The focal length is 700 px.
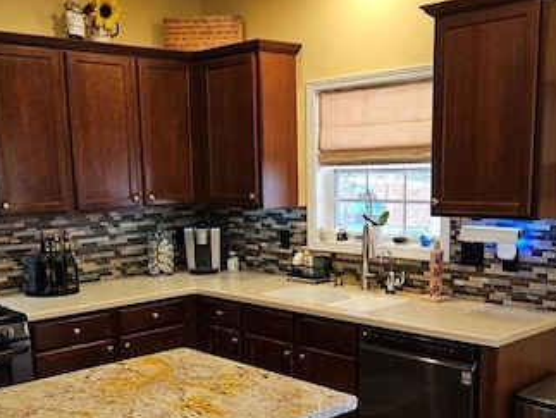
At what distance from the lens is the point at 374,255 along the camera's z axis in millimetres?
3886

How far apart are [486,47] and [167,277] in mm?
2391

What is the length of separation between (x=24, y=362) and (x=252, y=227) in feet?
5.97

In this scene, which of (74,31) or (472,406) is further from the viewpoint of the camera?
(74,31)

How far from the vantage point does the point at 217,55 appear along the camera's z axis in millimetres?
4374

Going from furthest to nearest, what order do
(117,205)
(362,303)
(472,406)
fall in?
(117,205) → (362,303) → (472,406)

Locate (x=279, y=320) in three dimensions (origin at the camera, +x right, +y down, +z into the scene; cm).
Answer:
(1, 58, 362)

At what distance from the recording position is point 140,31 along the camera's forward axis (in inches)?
182

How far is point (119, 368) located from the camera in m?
2.30

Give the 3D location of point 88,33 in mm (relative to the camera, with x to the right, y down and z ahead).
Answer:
(-1101, -1008, 4206)

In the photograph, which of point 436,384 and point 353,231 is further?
point 353,231

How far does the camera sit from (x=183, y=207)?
480cm

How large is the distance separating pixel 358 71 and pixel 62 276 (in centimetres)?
199

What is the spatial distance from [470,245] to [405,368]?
0.79m

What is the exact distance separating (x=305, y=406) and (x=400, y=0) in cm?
251

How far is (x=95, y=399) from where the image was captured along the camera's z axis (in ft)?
6.52

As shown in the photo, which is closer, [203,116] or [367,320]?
[367,320]

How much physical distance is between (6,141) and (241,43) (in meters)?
1.43

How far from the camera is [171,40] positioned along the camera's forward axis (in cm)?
456

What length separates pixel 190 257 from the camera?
4.60 meters

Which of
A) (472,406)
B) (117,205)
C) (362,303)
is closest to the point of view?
(472,406)

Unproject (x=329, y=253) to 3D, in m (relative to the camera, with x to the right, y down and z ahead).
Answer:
(0.31, 0.27, 4.19)

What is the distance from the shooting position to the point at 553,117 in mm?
2994
